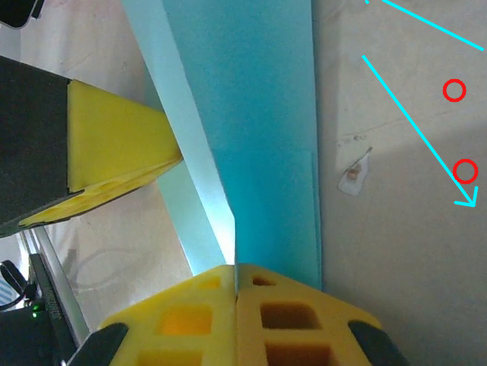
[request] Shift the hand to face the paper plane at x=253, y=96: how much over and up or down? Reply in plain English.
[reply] To center the paper plane at x=253, y=96 on the tool axis, the gripper moves 0.2 inches to the right and 1.8 inches up.
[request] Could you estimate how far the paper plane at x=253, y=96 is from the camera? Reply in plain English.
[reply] The photo places the paper plane at x=253, y=96 at a depth of 3.4 inches.
